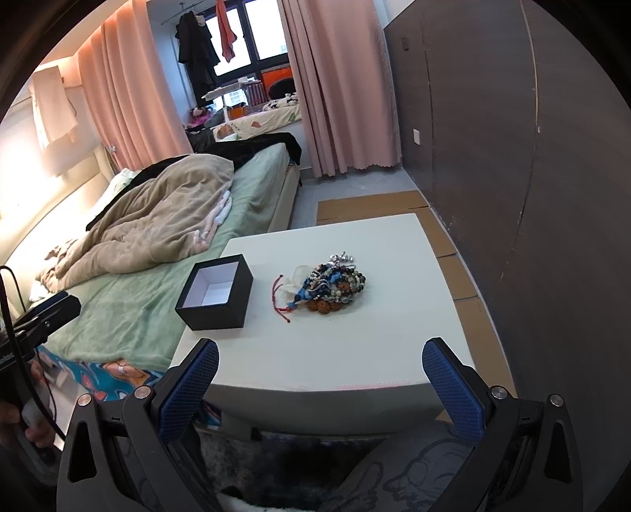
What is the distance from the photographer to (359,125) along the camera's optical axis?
60.20 inches

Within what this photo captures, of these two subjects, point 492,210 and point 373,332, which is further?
point 492,210

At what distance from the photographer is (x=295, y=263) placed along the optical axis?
457 mm

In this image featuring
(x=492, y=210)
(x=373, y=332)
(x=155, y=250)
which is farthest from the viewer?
(x=492, y=210)

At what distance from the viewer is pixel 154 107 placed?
53.13 inches

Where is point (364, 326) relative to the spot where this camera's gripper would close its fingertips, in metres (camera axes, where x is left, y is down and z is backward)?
(-0.060, 0.039, -0.194)

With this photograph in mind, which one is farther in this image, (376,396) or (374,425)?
(374,425)

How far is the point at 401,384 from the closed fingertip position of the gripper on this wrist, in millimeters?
177

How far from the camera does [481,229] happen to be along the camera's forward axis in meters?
0.748

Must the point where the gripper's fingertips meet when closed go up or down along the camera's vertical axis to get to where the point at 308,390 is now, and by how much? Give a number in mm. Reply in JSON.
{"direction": "down", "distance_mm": 108}

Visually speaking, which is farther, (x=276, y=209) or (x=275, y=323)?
(x=276, y=209)

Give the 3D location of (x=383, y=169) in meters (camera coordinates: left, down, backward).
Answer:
(-0.521, -0.829, -1.819)

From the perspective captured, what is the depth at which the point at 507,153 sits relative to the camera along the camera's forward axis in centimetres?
47.9

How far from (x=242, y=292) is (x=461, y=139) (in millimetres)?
948

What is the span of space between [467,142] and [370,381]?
0.907m

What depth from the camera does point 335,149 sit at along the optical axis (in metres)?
1.645

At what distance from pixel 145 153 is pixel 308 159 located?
156.9 cm

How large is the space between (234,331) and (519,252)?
742 millimetres

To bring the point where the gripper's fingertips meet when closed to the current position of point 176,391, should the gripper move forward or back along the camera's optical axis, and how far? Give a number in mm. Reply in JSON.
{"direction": "back", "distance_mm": 63}

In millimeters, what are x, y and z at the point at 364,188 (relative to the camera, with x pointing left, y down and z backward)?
(-317, -586, -1631)

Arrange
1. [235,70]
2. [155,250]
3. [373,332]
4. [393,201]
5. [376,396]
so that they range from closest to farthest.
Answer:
[376,396] → [373,332] → [155,250] → [393,201] → [235,70]

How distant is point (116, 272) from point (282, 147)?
44.81 inches

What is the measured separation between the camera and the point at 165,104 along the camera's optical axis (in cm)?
135.4

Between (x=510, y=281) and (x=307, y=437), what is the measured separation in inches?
30.09

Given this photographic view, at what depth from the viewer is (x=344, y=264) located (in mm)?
425

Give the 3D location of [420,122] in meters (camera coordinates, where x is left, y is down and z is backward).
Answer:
(-0.580, -0.856, -1.122)

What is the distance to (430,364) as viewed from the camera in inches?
3.80
